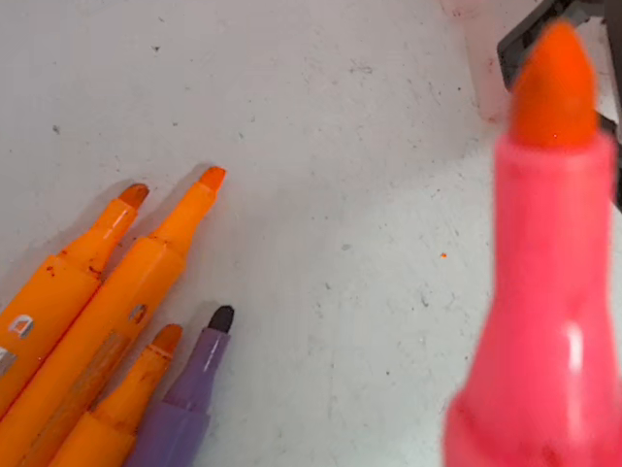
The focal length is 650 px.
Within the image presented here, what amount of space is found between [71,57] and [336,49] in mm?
80

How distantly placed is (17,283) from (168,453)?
2.48 inches

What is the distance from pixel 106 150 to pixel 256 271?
57 millimetres

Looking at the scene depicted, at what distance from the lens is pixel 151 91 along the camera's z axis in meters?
0.233

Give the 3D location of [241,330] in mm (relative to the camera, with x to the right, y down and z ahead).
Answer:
(-17, 25, 218)

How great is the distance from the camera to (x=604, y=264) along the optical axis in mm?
52

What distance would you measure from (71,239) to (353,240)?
79 mm

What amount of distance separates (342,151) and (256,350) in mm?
63

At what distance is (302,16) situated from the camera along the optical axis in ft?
0.781

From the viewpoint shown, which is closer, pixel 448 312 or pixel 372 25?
pixel 448 312

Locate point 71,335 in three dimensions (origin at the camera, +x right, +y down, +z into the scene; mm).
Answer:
(-57, 22, 207)

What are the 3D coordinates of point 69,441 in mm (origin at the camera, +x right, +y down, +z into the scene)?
(-55, 46, 203)

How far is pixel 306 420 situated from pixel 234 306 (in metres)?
0.038

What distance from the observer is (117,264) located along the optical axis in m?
0.221

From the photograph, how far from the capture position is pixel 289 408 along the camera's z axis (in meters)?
0.214

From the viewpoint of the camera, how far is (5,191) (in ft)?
0.746

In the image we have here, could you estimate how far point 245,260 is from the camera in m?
0.222

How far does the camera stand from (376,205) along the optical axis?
0.225 meters

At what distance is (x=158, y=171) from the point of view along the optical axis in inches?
8.96
